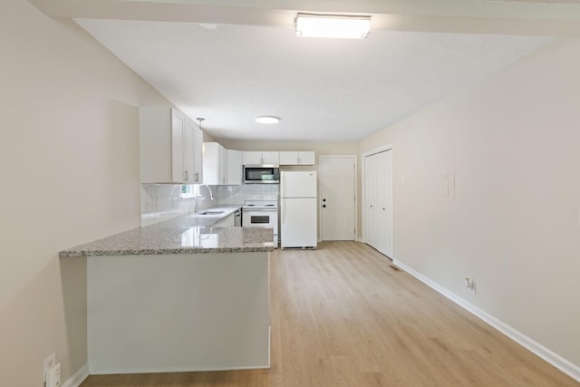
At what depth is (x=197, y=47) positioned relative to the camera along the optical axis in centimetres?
209

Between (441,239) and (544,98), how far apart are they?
70.0 inches

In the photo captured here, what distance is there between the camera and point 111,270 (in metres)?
1.95

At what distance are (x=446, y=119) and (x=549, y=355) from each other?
7.88ft

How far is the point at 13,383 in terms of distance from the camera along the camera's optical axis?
135cm

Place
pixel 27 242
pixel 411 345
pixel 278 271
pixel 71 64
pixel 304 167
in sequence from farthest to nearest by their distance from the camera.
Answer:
pixel 304 167 → pixel 278 271 → pixel 411 345 → pixel 71 64 → pixel 27 242

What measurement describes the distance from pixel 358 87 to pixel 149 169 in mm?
2249

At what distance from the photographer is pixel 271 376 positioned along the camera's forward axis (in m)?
1.92

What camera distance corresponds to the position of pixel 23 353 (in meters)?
1.40

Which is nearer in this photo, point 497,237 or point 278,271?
point 497,237

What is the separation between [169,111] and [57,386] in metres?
2.11

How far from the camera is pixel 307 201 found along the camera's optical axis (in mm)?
5676

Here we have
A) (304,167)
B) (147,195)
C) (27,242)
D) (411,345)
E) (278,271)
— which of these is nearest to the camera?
(27,242)

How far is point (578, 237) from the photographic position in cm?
187

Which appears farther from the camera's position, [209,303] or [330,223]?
[330,223]

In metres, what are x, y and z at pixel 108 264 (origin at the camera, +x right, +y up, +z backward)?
(-1.28, -0.50, -1.94)

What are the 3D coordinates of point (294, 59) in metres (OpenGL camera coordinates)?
(0.03, 1.11, -2.28)

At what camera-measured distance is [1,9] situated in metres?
1.28

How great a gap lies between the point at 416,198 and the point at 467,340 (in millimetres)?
1998

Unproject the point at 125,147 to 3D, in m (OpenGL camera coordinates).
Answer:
(-1.40, 0.39, -2.36)

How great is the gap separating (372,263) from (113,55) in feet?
14.1

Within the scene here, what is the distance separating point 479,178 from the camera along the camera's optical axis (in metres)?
2.72

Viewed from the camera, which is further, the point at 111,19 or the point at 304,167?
the point at 304,167
